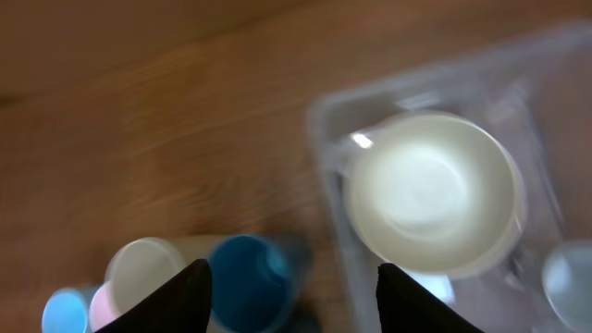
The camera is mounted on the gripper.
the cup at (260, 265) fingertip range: 33 cm
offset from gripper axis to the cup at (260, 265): 5 cm left, then 23 cm down
